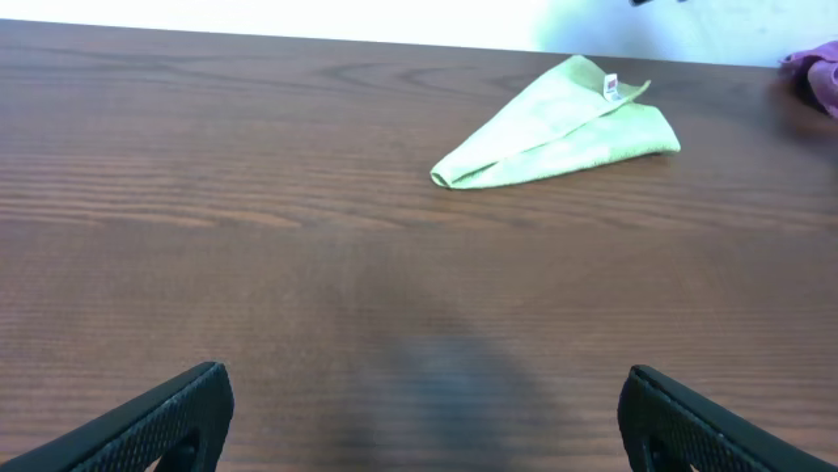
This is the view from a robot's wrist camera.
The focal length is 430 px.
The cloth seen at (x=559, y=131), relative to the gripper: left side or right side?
Should be right.

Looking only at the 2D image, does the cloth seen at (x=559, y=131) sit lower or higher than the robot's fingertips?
The cloth seen at (x=559, y=131) is higher in the 2D image.

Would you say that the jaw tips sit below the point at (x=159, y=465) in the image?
No.

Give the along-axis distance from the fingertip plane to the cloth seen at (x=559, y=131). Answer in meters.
0.347 m.

